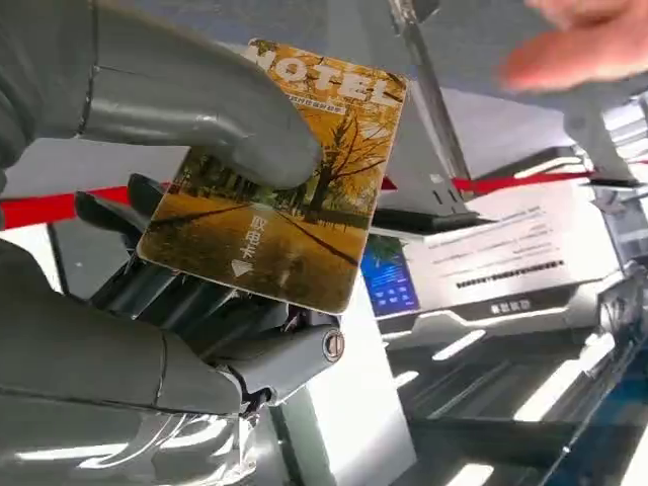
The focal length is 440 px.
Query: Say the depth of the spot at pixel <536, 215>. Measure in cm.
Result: 714.3cm
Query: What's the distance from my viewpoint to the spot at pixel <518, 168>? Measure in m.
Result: 7.053m
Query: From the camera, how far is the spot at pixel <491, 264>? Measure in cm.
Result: 767.3cm
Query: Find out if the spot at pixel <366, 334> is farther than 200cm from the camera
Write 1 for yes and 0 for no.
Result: 1
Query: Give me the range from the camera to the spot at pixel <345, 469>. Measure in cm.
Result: 330.4cm
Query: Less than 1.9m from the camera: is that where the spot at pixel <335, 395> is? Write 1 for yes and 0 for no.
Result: 0
